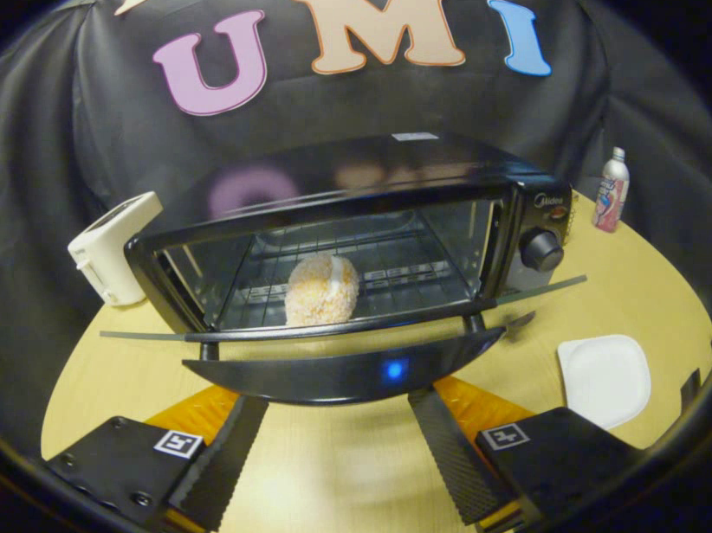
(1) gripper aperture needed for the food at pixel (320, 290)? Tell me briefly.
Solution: Approximately 5.5 cm.
